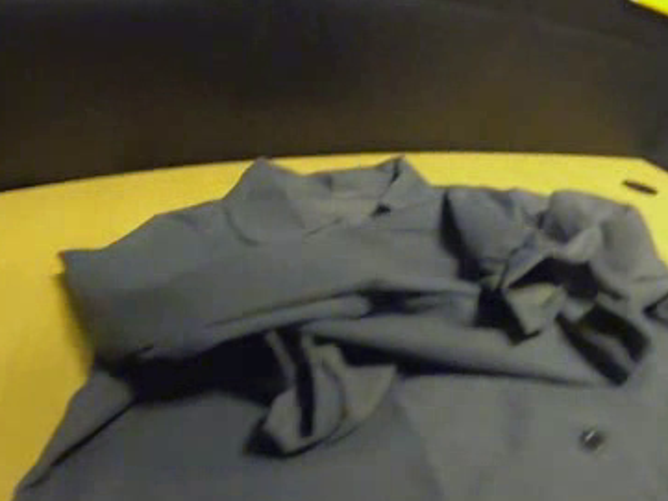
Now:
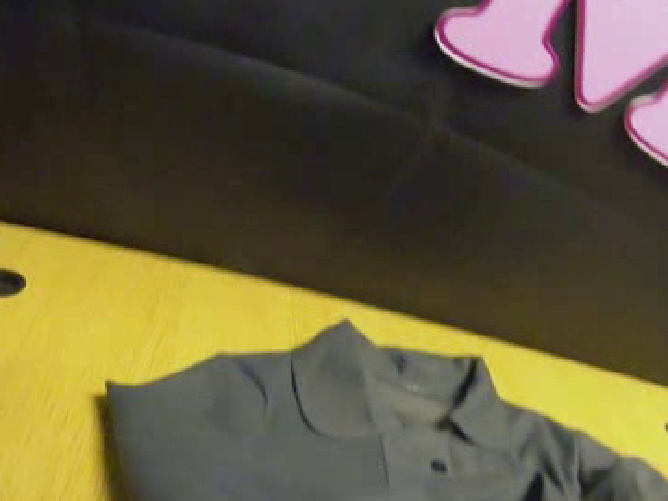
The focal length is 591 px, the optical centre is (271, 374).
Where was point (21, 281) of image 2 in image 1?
out of view
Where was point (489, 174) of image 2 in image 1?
[332, 10]
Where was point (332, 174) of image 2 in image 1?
[200, 54]
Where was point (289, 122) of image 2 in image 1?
[144, 26]
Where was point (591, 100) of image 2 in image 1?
out of view
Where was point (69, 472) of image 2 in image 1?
[54, 324]
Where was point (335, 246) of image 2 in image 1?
[235, 115]
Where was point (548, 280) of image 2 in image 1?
[438, 85]
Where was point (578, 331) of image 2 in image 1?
[494, 126]
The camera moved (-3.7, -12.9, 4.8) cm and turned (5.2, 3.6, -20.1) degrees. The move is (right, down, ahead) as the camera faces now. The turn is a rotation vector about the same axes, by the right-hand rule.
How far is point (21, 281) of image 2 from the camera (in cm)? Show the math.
In image 1: out of view, so can't triangulate
Estimated depth ≈ 50.9 cm
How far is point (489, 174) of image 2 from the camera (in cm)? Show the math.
In image 1: (332, 10)
Lens distortion: too large to triangulate
Estimated depth ≈ 50.4 cm
